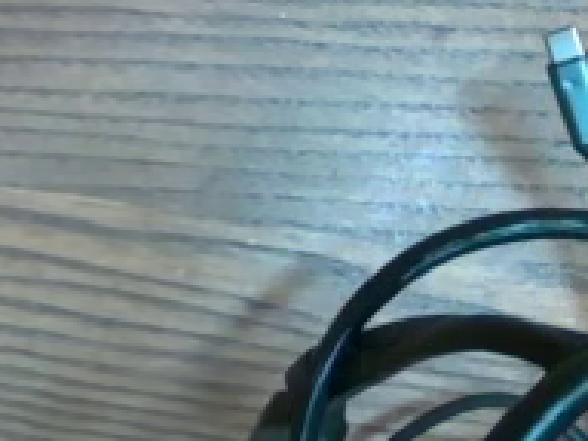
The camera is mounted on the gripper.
What depth does the camera see the spot at (494,228) at?
A: 24.4 centimetres B: 52.4 centimetres

A

Kindly provide the distance between the spot at (503,166) and the spot at (384,114).
A: 1.8 centimetres B: 3.5 centimetres

B

I want to know how far the spot at (555,124) is from the spot at (304,35).
A: 7.1 centimetres B: 4.1 centimetres

A

Checking: how far is the spot at (347,405) from the spot at (494,228)?
A: 6.0 centimetres B: 12.6 centimetres

A

